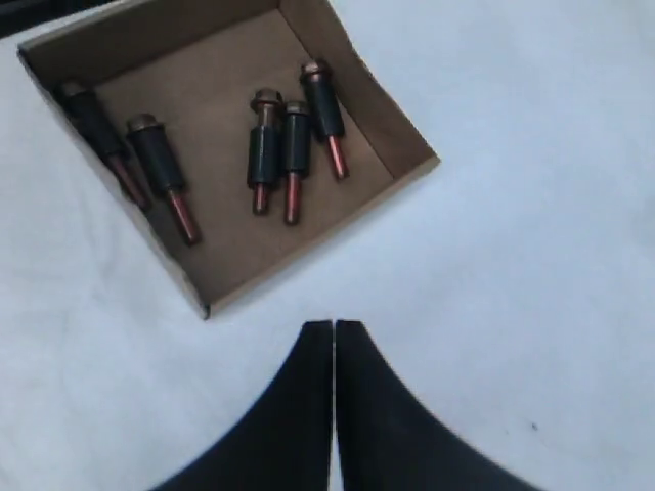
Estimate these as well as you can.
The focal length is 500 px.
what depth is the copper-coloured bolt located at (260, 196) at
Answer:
Maybe 29.1 cm.
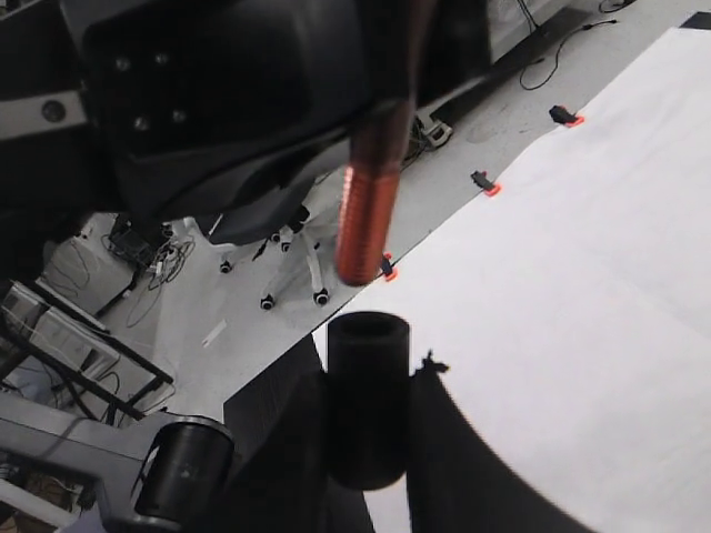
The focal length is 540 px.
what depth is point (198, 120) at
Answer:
Maybe 10.2 cm.
